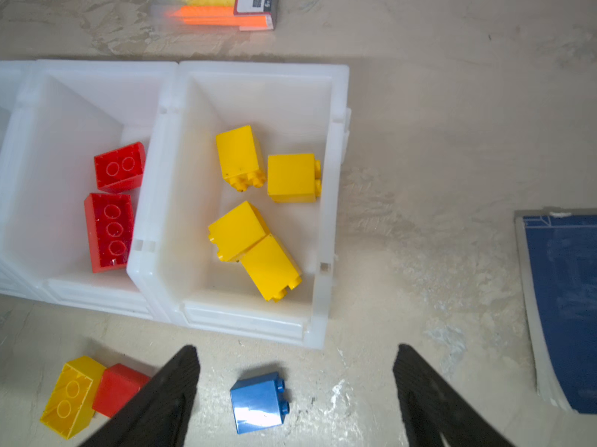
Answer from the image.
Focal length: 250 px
How far off is the glossy yellow brick at pixel 267,261 from whoever took this picture? (in centimeters) Number only. 19.7
need width of the glossy yellow brick at pixel 267,261
(in centimeters) Number only. 3.4
please estimate depth for the yellow lego at pixel 68,413
(in centimeters) Number only. 21.4
